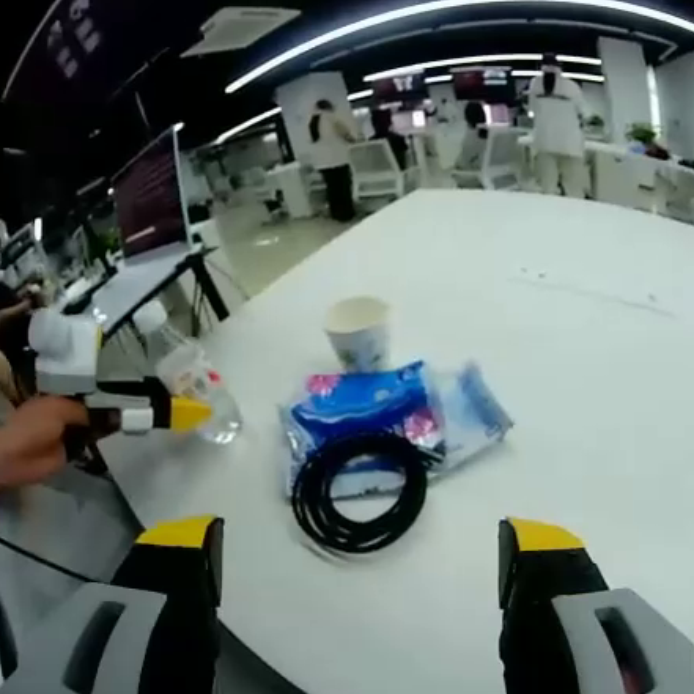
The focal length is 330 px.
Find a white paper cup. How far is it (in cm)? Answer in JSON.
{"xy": [358, 332], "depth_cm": 32.5}
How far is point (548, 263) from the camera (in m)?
0.504
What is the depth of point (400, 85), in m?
2.537
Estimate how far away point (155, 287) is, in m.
0.476
